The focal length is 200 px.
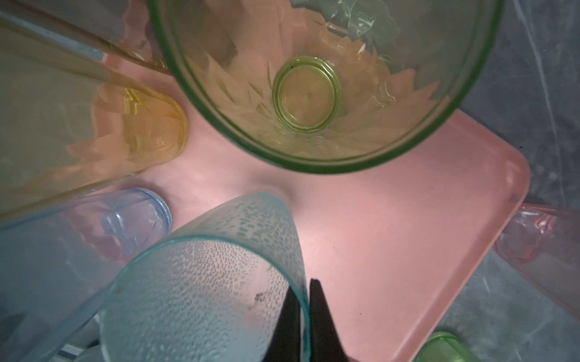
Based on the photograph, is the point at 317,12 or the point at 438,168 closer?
the point at 317,12

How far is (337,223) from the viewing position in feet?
0.664

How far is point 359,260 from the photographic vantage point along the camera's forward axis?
0.210 meters

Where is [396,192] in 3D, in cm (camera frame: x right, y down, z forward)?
(9.6, 1.5, 19.9)

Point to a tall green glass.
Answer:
[307, 94]

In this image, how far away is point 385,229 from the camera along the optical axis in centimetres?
20.5

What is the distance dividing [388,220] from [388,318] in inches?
4.15

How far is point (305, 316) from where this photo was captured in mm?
73

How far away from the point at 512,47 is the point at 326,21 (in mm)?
171

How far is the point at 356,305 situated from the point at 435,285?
8.6 cm

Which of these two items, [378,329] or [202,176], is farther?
[378,329]

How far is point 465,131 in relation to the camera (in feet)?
0.628

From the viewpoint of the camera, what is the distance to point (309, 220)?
20.1cm

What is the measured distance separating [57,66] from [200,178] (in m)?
0.120

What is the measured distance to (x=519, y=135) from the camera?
196 millimetres

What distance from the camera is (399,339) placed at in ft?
0.744

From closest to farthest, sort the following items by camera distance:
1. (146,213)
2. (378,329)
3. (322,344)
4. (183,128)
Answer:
(322,344) < (183,128) < (146,213) < (378,329)

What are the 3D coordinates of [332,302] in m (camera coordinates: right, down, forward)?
(0.037, 0.126, 0.217)
